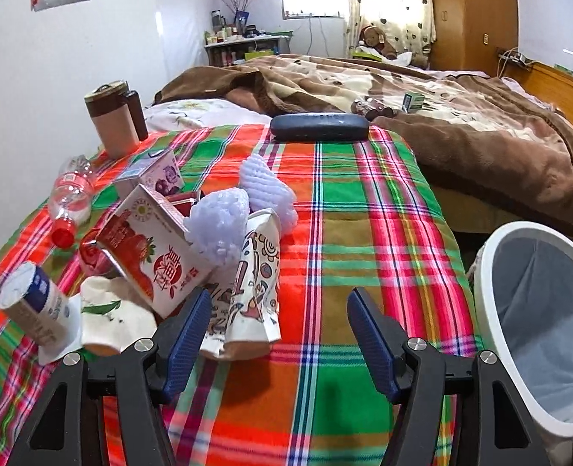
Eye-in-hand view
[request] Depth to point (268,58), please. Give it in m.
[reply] 1.378 m
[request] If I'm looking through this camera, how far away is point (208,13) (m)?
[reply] 1.775 m
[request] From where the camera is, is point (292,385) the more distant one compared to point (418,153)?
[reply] nope
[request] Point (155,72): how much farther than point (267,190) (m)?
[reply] 1.175 m
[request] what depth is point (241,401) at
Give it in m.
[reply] 0.124 m
